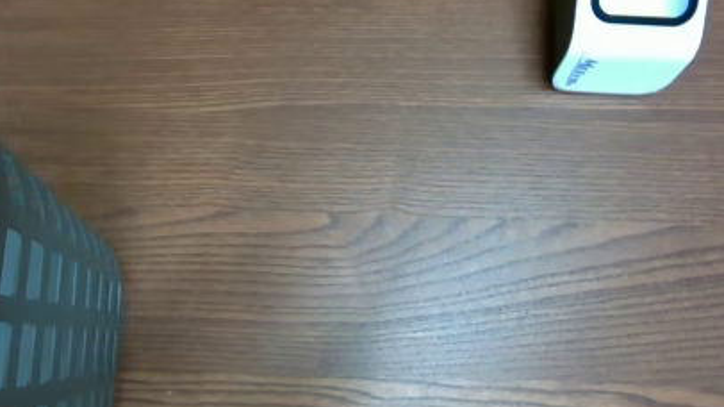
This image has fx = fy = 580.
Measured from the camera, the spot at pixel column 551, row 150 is 46.3 centimetres away.
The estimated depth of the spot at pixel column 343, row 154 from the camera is 45.2 centimetres.
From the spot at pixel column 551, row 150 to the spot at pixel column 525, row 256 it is 8.6 centimetres.
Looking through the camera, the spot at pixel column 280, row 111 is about 45.8 centimetres away.
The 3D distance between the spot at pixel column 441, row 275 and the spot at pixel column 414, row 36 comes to 19.4 centimetres.
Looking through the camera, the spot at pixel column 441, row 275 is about 43.3 centimetres away.
